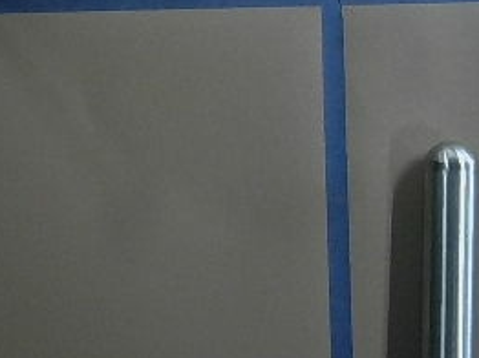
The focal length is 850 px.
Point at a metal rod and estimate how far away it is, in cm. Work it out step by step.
Position in the image: (450, 232)
Endpoints: (425, 329), (475, 330)
Size in pixels = √((475 - 425)² + (330 - 329)²) = 50 px
Real size ≈ 2.1 cm
Depth = focal length × real size / size in pixels = 850 × 2.1 / 50 = 35.7 cm
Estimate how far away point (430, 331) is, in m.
0.371
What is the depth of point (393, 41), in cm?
38.3
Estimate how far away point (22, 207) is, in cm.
37.7
